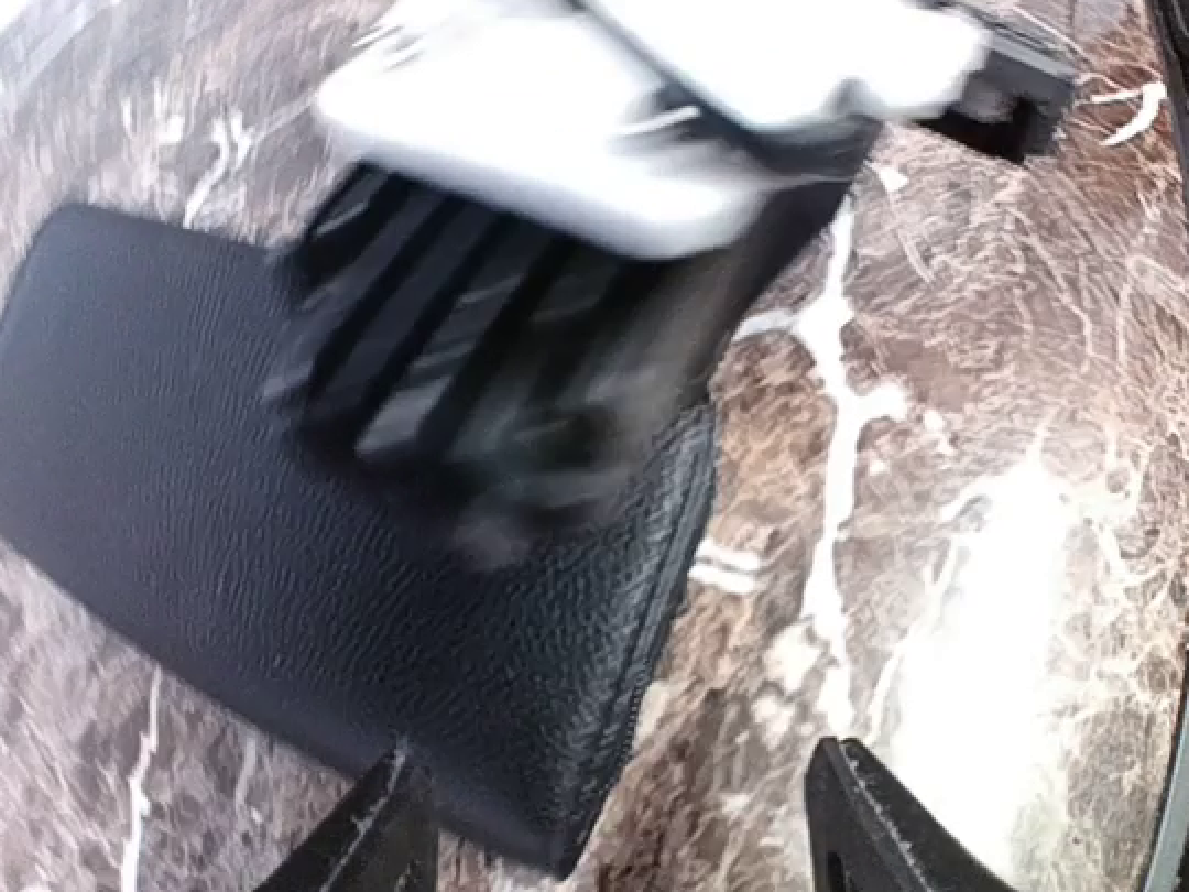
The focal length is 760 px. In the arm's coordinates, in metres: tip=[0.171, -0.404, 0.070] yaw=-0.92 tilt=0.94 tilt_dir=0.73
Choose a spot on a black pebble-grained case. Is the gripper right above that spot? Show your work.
Black pebble-grained case: at (124, 454)
Spot straight below the gripper: (655, 777)
Gap right in the picture ~ -0.120 m
Gap up in the picture ~ 0.062 m
Picture right, in the arm's axes = (cos(yaw), sin(yaw)) = (cos(-0.92), sin(-0.92)) = (0.606, -0.796)
Picture up, in the arm's axes = (-sin(yaw), cos(yaw)) = (0.796, 0.606)
Move = gap right * picture right + gap up * picture up = -0.120 * (0.606, -0.796) + 0.062 * (0.796, 0.606) = (-0.023, 0.133) m
Target = tip + move = (0.171, -0.404) + (-0.023, 0.133) = (0.148, -0.271) m
Distance to move = sqrt((-0.023)**2 + 0.133**2) = 0.135 m
Lined up (within 0.02 m)? 0.135 >= 0.02, so no
